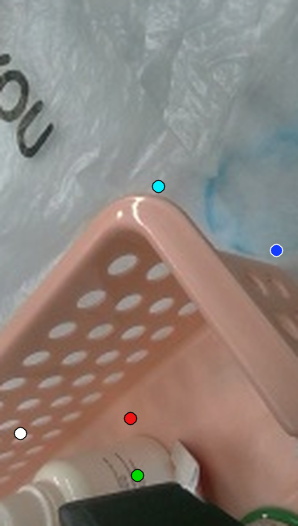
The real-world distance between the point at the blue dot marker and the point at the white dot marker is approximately 4.8 inches.
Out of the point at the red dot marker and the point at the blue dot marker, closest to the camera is the point at the blue dot marker.
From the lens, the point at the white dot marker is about 7.8 inches away.
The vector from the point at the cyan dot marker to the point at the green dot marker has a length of 4.5 inches.
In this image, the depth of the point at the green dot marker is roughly 7.2 inches.
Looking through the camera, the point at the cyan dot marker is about 8.7 inches away.
